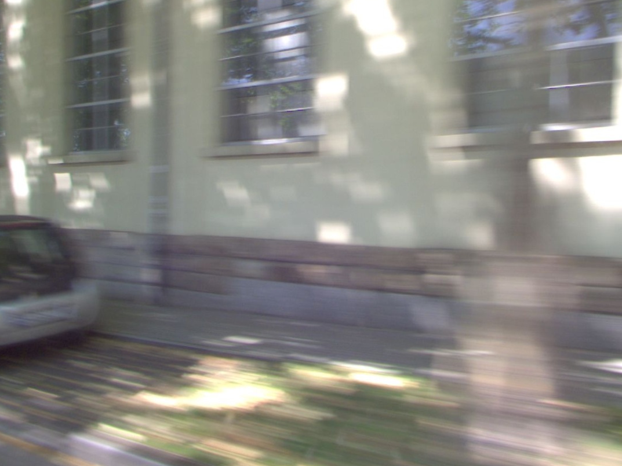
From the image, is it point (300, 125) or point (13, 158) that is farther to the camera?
point (13, 158)

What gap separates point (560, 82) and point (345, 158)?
165 inches

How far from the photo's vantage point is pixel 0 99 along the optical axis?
39.4 feet

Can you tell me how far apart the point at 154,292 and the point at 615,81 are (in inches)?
265

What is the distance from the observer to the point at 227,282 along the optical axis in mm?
8022

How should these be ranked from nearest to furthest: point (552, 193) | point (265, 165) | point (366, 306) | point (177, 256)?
1. point (552, 193)
2. point (366, 306)
3. point (265, 165)
4. point (177, 256)

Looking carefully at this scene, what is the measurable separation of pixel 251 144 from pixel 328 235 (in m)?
1.82

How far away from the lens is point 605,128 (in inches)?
226

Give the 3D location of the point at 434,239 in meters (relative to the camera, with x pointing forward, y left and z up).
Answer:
(6.52, -1.42, -0.08)

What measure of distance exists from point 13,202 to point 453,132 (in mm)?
8402

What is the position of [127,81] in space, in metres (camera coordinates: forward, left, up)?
(9.65, 3.12, 2.49)

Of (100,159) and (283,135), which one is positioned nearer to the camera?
(283,135)

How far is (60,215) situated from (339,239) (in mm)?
5688

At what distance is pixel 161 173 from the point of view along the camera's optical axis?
8552mm

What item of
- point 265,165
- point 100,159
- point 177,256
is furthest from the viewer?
point 100,159

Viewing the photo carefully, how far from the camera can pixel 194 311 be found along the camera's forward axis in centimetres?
802

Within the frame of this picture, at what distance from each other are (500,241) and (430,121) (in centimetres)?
367

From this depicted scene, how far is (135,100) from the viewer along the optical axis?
9026mm

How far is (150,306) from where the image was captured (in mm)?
8493

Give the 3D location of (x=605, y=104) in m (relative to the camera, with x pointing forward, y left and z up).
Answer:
(5.91, -3.09, 1.30)

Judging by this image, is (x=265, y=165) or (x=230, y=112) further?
(x=230, y=112)

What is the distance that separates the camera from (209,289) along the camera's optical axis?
8194 mm

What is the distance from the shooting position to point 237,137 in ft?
27.5
